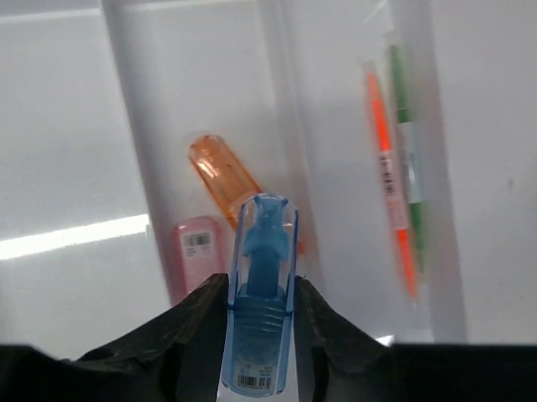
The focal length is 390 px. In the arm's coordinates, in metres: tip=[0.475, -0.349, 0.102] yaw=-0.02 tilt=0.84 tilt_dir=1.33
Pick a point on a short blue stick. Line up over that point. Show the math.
Short blue stick: at (263, 238)
Spot straight below the gripper: (258, 284)
Error right in the image ≈ -0.001 m
Error up in the image ≈ 0.019 m
Image right, in the arm's axes = (cos(yaw), sin(yaw)) = (cos(-0.02), sin(-0.02)) = (1.000, -0.020)
Image up, in the arm's axes = (-sin(yaw), cos(yaw)) = (0.020, 1.000)
Move = error right × image right + error up × image up = -0.001 × (1.000, -0.020) + 0.019 × (0.020, 1.000) = (-0.001, 0.019) m
Goal = tip + move = (0.475, -0.349) + (-0.001, 0.019) = (0.474, -0.330) m
Distance to move = √((-0.001)² + 0.019²) = 0.019 m
Already lined up (within 0.02 m)? 0.019 < 0.02, so yes
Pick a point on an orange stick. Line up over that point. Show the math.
Orange stick: at (223, 176)
Spot straight below the gripper: (258, 284)
Error right in the image ≈ -0.007 m
Error up in the image ≈ 0.047 m
Image right, in the arm's axes = (cos(yaw), sin(yaw)) = (cos(-0.02), sin(-0.02)) = (1.000, -0.020)
Image up, in the arm's axes = (-sin(yaw), cos(yaw)) = (0.020, 1.000)
Move = error right × image right + error up × image up = -0.007 × (1.000, -0.020) + 0.047 × (0.020, 1.000) = (-0.006, 0.047) m
Goal = tip + move = (0.475, -0.349) + (-0.006, 0.047) = (0.469, -0.302) m
Distance to move = √((-0.006)² + 0.047²) = 0.047 m
Already lined up (within 0.02 m)? 0.047 ≥ 0.02, so no
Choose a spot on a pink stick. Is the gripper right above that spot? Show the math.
Pink stick: at (195, 257)
Spot straight below the gripper: (258, 284)
Error right in the image ≈ -0.021 m
Error up in the image ≈ 0.004 m
Image right, in the arm's axes = (cos(yaw), sin(yaw)) = (cos(-0.02), sin(-0.02)) = (1.000, -0.020)
Image up, in the arm's axes = (-sin(yaw), cos(yaw)) = (0.020, 1.000)
Move = error right × image right + error up × image up = -0.021 × (1.000, -0.020) + 0.004 × (0.020, 1.000) = (-0.021, 0.004) m
Goal = tip + move = (0.475, -0.349) + (-0.021, 0.004) = (0.454, -0.345) m
Distance to move = √((-0.021)² + 0.004²) = 0.021 m
Lined up (within 0.02 m)? 0.021 ≥ 0.02, so no
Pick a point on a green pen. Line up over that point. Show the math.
Green pen: at (405, 129)
Spot straight below the gripper: (258, 284)
Error right in the image ≈ 0.103 m
Error up in the image ≈ 0.079 m
Image right, in the arm's axes = (cos(yaw), sin(yaw)) = (cos(-0.02), sin(-0.02)) = (1.000, -0.020)
Image up, in the arm's axes = (-sin(yaw), cos(yaw)) = (0.020, 1.000)
Move = error right × image right + error up × image up = 0.103 × (1.000, -0.020) + 0.079 × (0.020, 1.000) = (0.105, 0.077) m
Goal = tip + move = (0.475, -0.349) + (0.105, 0.077) = (0.580, -0.272) m
Distance to move = √(0.105² + 0.077²) = 0.130 m
Already lined up (within 0.02 m)? 0.130 ≥ 0.02, so no
